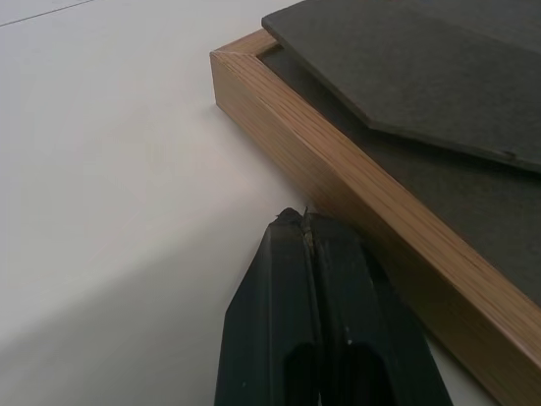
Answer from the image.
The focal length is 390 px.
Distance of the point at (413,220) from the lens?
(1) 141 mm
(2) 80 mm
2
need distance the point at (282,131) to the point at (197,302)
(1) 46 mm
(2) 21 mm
1
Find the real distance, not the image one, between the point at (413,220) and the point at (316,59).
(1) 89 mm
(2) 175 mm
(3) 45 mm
3
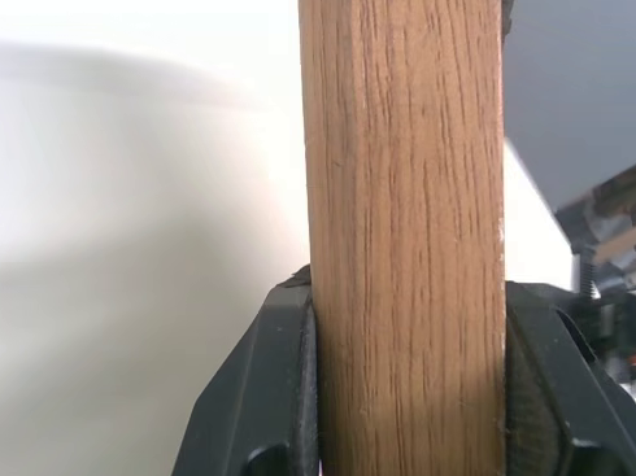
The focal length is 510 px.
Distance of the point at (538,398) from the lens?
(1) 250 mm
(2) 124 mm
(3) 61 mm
3
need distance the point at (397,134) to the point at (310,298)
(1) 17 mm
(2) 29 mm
2
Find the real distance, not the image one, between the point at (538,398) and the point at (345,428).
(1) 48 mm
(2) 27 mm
2
